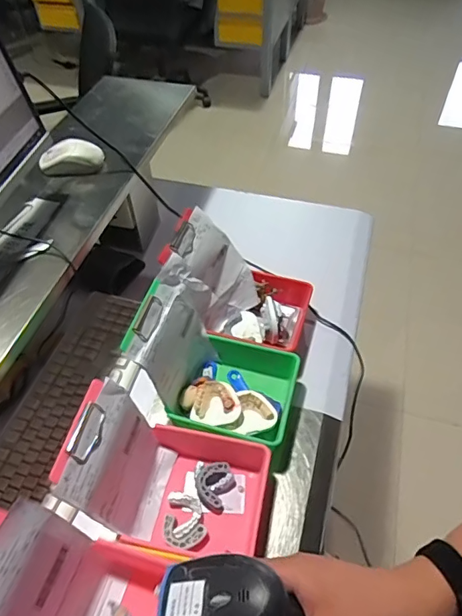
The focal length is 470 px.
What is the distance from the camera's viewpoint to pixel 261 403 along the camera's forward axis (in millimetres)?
697

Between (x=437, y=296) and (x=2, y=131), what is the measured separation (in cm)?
148.9

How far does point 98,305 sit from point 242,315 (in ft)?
0.844

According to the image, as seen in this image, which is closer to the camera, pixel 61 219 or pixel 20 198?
pixel 61 219

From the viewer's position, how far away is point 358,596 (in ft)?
1.104

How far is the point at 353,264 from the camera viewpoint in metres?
1.180

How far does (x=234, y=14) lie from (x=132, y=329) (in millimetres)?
2404

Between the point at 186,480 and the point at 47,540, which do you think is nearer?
the point at 47,540

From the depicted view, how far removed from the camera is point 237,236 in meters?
1.206

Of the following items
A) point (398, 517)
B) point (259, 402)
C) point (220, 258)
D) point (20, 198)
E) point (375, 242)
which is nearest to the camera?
point (259, 402)

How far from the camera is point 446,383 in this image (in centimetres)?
171.4

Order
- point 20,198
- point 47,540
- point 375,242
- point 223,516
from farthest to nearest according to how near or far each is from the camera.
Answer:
point 375,242 → point 20,198 → point 223,516 → point 47,540

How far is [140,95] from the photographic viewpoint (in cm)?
95.2

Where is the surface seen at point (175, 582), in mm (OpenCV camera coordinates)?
(-40, 201, 343)

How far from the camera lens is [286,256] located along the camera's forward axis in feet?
4.002

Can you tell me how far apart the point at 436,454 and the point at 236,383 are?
38.32 inches

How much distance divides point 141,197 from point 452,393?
1388 mm

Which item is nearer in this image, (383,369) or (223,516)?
(223,516)

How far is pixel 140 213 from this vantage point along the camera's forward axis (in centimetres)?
89.7

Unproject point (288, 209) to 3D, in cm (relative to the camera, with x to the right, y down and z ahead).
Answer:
(13.2, -22.3, 106.8)

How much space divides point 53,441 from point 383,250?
1.262 m

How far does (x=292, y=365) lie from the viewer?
0.732 m

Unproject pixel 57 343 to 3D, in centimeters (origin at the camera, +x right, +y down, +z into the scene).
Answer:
(-29.4, 6.0, 79.9)
